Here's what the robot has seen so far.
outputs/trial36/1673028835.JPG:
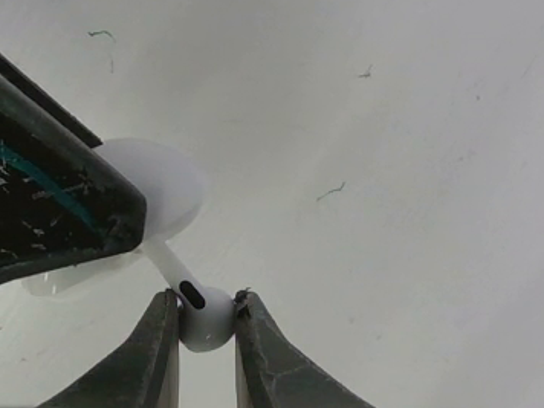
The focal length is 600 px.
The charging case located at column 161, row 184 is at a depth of 12.2 centimeters.
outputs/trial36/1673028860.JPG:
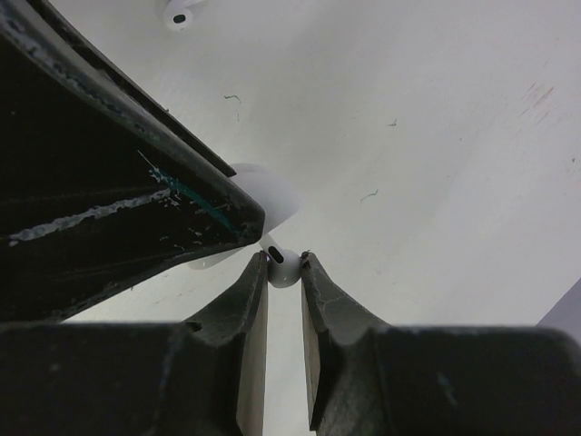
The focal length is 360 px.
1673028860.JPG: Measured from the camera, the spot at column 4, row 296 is 7.3 centimeters away.
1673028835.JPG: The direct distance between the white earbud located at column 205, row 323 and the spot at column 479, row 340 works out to 30.5 centimeters.
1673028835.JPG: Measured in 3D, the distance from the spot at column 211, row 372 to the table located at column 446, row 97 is 18.7 centimeters.
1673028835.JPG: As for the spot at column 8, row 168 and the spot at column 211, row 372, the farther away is the spot at column 211, row 372.
